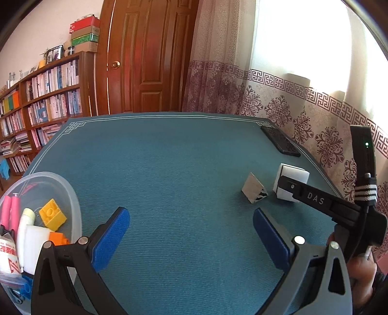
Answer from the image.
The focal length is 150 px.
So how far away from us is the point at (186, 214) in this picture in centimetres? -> 18.2 centimetres, roughly.
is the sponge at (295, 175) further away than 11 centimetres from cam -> Yes
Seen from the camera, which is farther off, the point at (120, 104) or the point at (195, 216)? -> Looks like the point at (120, 104).
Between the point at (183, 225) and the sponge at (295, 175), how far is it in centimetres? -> My estimate is 17.4 centimetres.
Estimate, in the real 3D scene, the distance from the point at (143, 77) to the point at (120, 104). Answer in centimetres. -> Estimated: 30.3 centimetres.
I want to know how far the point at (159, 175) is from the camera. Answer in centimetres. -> Maybe 23.1 centimetres.
